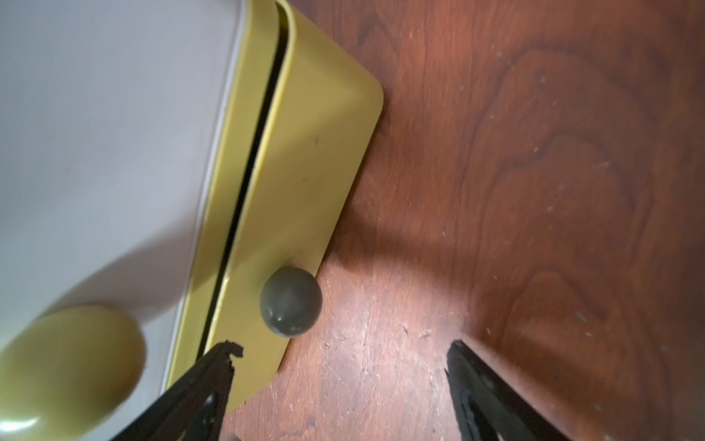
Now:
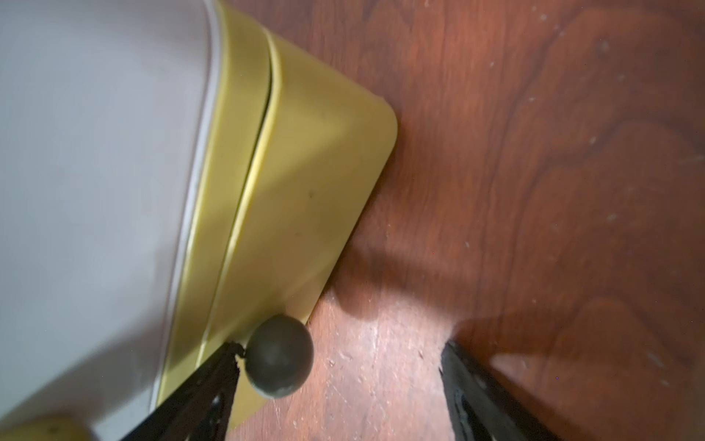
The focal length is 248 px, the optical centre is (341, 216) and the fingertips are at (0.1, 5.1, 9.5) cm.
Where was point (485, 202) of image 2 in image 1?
[457, 198]
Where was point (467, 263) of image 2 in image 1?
[443, 249]
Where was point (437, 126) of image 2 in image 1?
[419, 135]
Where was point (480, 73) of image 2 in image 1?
[452, 94]
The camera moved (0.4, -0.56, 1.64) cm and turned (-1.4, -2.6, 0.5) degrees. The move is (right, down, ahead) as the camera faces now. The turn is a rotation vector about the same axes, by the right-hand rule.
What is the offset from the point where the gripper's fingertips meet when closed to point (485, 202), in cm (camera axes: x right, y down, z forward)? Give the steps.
Match in image 1: (457, 198)
Lens distortion: small
Without the rotation = (457, 198) rotated by (1.4, 2.6, -0.5) degrees = (471, 190)
Shift in x = 471 - 485 = -14 px
Pixels from centre = 471 - 341 = 130 px
Depth = (focal length × move right - pixels from centre × move ahead) / shift = (248 × 0.4 - 130 × 1.64) / (-14) = (99.2 - 213.2) / (-14) = -114 / (-14) = 8.1 cm
Right of the camera = (x - centre x) × depth / focal length = (485 - 341) × 8.1 / 248 = 4.7 cm
Down from the camera = (y - centre y) × depth / focal length = (202 - 216) × 8.1 / 248 = -0.5 cm
From the fingertips = (right, down, depth) - fingertips = (4.7, -0.5, 8.1) - (0.1, 5.1, 9.5) = (4.6, -5.6, -1.4) cm
Between the fingers? no
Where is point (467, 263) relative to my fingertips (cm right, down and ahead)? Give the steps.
Match in image 1: (443, 249)
Lens distortion: small
Without the rotation = (443, 249) rotated by (1.4, 2.6, -0.5) degrees = (456, 242)
Shift in y = 242 - 263 = -21 px
Pixels from centre = 242 - 216 = 26 px
Depth = (focal length × move down - pixels from centre × move ahead) / shift = (248 × (-0.56) - 26 × 1.64) / (-21) = (-138.88 - 42.64) / (-21) = -181.52 / (-21) = 8.6 cm
Right of the camera = (x - centre x) × depth / focal length = (467 - 341) × 8.6 / 248 = 4.4 cm
Down from the camera = (y - centre y) × depth / focal length = (263 - 216) × 8.6 / 248 = 1.6 cm
From the fingertips = (right, down, depth) - fingertips = (4.4, 1.6, 8.6) - (0.1, 5.1, 9.5) = (4.3, -3.5, -0.9) cm
Between the fingers? no
